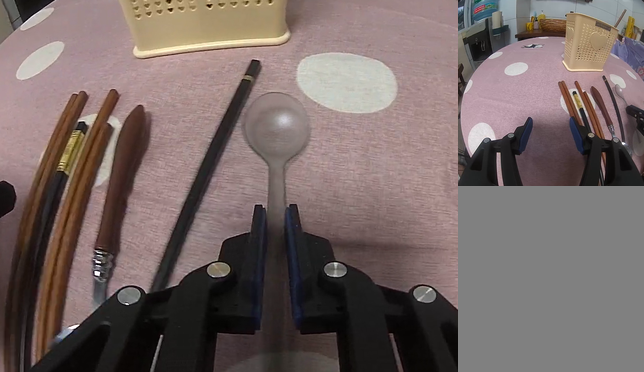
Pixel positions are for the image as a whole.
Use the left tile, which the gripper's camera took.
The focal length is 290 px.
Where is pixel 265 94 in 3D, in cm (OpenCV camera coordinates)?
(2.2, -5.7, 17.5)

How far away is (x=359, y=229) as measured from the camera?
0.401ft

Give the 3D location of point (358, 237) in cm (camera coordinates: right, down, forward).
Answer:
(5.7, 2.5, 12.0)

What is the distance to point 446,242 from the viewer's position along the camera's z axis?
109 mm

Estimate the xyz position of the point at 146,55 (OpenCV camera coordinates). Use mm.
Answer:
(-70, -103, 214)

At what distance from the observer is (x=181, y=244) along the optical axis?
0.429 ft

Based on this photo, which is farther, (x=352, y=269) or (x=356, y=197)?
(x=356, y=197)

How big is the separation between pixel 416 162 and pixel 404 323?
0.10 m

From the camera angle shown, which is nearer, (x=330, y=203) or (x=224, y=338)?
(x=224, y=338)

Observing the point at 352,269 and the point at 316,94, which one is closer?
the point at 352,269

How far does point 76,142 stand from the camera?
170mm

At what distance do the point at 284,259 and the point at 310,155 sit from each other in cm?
5.8

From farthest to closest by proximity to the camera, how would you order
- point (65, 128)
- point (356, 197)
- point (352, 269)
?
point (65, 128) > point (356, 197) > point (352, 269)

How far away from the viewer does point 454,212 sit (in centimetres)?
11.6

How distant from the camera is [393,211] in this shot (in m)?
0.12

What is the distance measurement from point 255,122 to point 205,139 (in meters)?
0.03

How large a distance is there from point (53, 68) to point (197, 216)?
0.23 metres

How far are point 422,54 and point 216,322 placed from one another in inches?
9.59

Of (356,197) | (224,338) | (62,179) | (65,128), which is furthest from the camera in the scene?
(65,128)

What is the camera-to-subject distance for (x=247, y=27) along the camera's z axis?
0.640 ft

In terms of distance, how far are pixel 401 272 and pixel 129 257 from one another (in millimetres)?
123

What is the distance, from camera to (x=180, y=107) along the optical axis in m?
0.18

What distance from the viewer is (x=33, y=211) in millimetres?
146
